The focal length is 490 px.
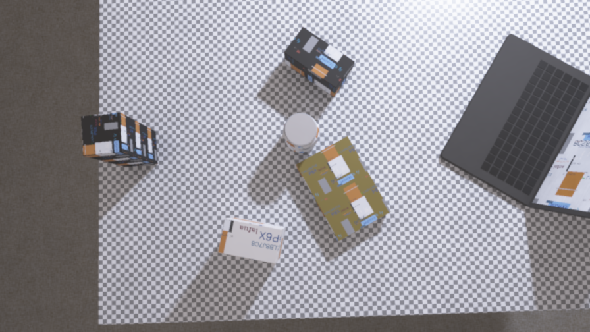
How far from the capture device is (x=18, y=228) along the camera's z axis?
1.796 metres

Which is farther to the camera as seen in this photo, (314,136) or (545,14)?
(545,14)

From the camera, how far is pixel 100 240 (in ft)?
3.361

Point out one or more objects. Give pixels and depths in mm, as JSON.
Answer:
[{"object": "box", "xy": [251, 240], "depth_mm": 852}, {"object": "book", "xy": [342, 188], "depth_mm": 989}]

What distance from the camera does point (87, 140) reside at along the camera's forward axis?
842mm

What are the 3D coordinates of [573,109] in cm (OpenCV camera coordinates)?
(57.6, -11.8, 101.3)

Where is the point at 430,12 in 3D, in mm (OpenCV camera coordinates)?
(291, -330, 1055)

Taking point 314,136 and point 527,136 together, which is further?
point 527,136

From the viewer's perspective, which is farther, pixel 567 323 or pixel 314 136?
pixel 567 323

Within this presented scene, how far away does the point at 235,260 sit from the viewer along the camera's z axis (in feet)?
3.324

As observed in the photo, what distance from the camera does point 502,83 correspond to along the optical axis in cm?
102.3

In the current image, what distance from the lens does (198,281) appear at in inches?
39.79

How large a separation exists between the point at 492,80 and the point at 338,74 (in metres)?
0.333

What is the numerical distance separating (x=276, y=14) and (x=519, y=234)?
685 mm

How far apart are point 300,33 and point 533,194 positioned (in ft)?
1.882

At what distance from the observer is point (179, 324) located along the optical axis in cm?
174.7

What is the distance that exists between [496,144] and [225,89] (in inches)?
22.74

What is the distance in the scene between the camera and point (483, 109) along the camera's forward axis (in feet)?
3.343
